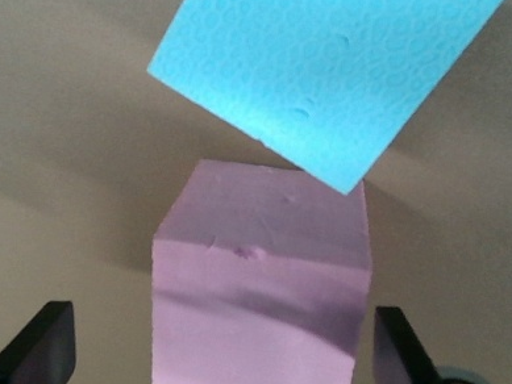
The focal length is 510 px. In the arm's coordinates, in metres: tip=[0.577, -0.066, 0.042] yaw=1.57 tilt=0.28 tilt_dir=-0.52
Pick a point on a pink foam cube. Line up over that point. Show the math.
Pink foam cube: at (261, 299)
Going straight down, the gripper lands at: (224, 332)
Gap right in the image ≈ 0.014 m
Gap up in the image ≈ 0.021 m
Image right, in the arm's axes = (cos(yaw), sin(yaw)) = (cos(1.57), sin(1.57)) = (0.001, 1.000)
Image up, in the arm's axes = (-sin(yaw), cos(yaw)) = (-1.000, 0.001)
Move = gap right × image right + gap up × image up = 0.014 × (0.001, 1.000) + 0.021 × (-1.000, 0.001) = (-0.021, 0.014) m
New position = tip + move = (0.577, -0.066) + (-0.021, 0.014) = (0.556, -0.052) m
Length of the move = √((-0.021)² + 0.014²) = 0.025 m
Lined up before the move (within 0.02 m)? 0.025 ≥ 0.02, so no
